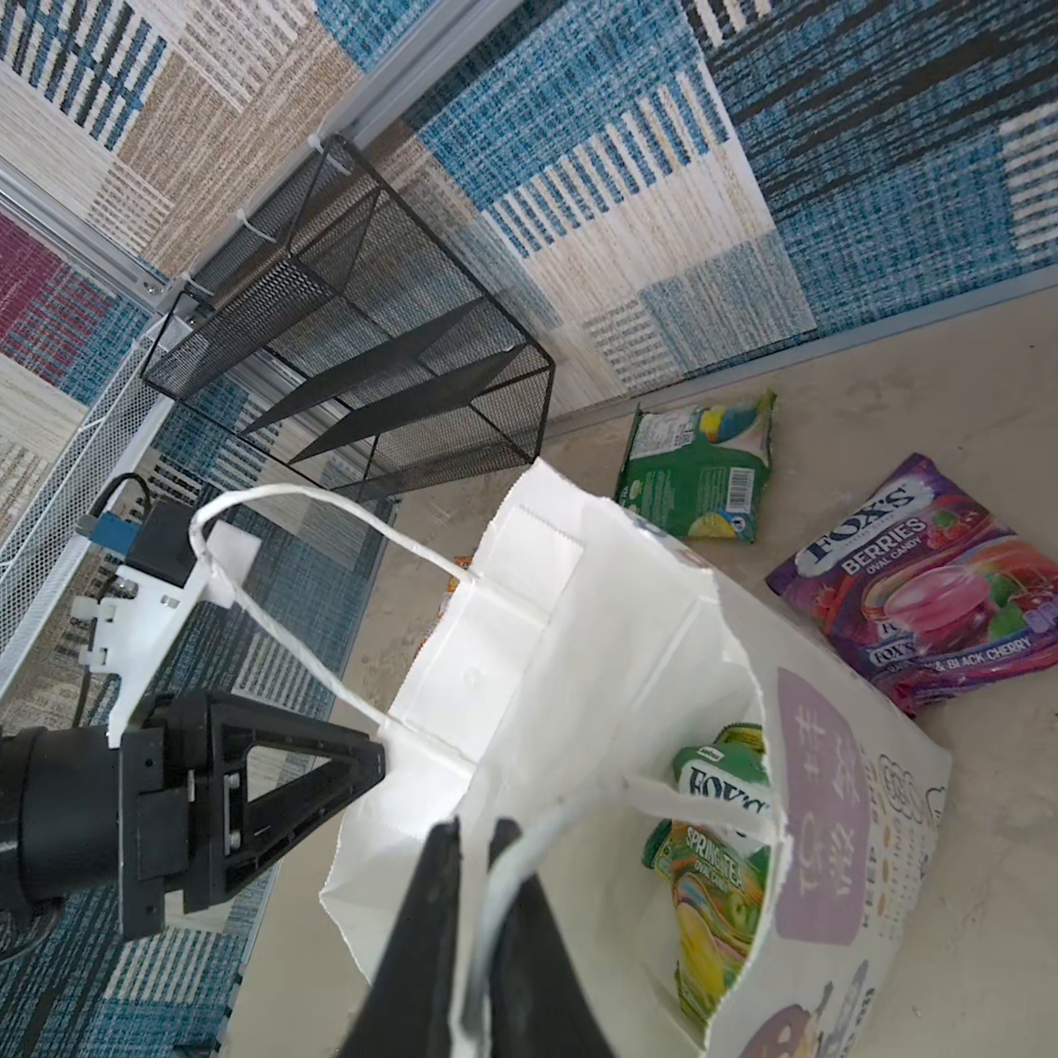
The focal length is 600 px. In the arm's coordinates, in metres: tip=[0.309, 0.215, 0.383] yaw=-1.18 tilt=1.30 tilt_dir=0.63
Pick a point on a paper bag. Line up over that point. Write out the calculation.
Paper bag: at (543, 655)
Going straight down, the gripper lands at: (770, 969)
Gap right in the picture ≈ -0.063 m
Gap up in the picture ≈ 0.120 m
Picture right, in the arm's axes = (cos(yaw), sin(yaw)) = (cos(-1.18), sin(-1.18)) = (0.381, -0.925)
Picture up, in the arm's axes = (-sin(yaw), cos(yaw)) = (0.925, 0.381)
Move = gap right × picture right + gap up × picture up = -0.063 × (0.381, -0.925) + 0.120 × (0.925, 0.381) = (0.087, 0.104) m
Target = tip + move = (0.309, 0.215) + (0.087, 0.104) = (0.396, 0.319) m
Length of the move = √(0.087² + 0.104²) = 0.136 m
Already lined up (within 0.02 m)? 0.136 ≥ 0.02, so no
